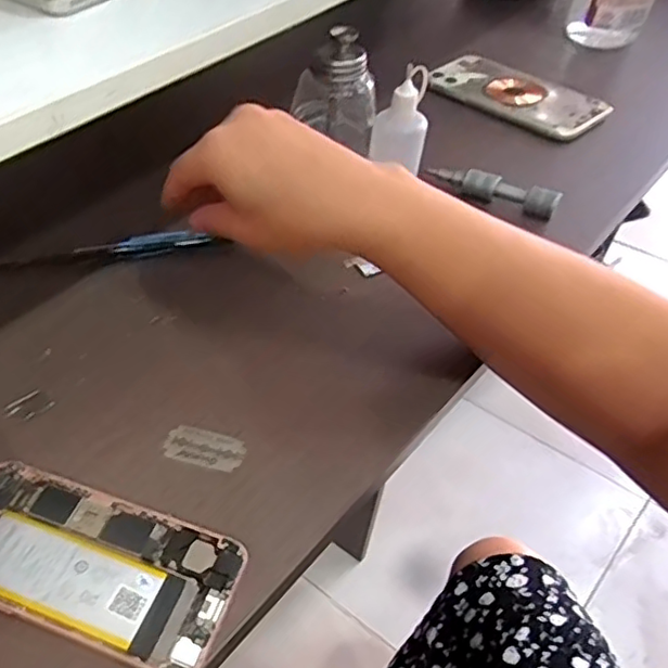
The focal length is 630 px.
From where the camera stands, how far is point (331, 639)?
106.3cm

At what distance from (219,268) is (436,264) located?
0.157m

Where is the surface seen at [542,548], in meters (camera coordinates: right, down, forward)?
(0.402, 0.425, 1.266)

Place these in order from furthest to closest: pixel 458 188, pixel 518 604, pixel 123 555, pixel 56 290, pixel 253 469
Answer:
1. pixel 518 604
2. pixel 458 188
3. pixel 56 290
4. pixel 253 469
5. pixel 123 555

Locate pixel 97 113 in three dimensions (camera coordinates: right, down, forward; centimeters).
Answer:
(-11.6, -10.5, 30.8)

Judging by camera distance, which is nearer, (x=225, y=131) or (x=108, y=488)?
(x=108, y=488)

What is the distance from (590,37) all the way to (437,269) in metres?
0.494

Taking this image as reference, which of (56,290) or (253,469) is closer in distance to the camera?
(253,469)

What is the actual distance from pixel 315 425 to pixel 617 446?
16.3 cm

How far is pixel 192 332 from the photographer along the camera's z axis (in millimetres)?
382

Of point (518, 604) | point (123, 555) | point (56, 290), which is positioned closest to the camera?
point (123, 555)

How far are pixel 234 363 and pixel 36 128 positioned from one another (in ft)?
0.518

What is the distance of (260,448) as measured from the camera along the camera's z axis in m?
0.322

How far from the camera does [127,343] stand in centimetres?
37.0

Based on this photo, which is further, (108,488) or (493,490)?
(493,490)

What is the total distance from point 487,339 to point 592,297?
0.051 metres

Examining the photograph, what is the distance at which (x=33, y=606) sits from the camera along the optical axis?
0.799 ft

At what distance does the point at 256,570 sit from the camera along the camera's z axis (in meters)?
0.269

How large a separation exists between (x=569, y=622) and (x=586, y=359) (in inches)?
14.80

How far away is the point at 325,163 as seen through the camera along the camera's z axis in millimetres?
321

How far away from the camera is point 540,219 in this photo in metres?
0.485

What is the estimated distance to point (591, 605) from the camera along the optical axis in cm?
118.3

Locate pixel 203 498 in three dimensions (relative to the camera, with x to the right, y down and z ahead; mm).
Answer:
(-64, 80, 293)
